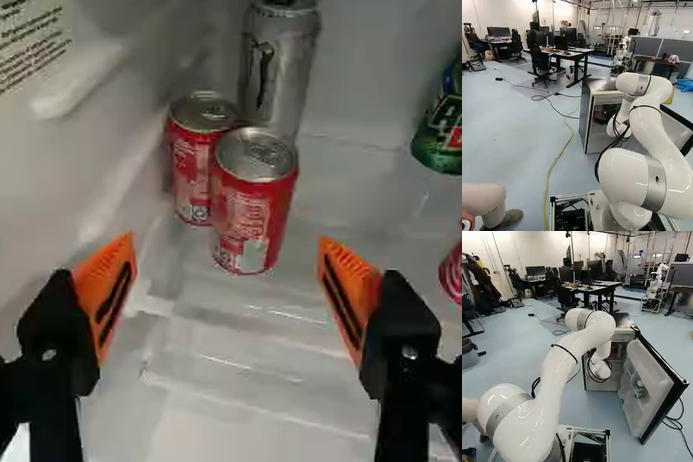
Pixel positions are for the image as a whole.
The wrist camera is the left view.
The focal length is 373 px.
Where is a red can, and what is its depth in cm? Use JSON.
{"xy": [252, 202], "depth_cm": 24.1}
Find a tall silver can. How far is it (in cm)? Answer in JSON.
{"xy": [278, 66], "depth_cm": 31.0}
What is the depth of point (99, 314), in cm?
14.1
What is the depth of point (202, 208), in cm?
31.3
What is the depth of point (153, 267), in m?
0.309
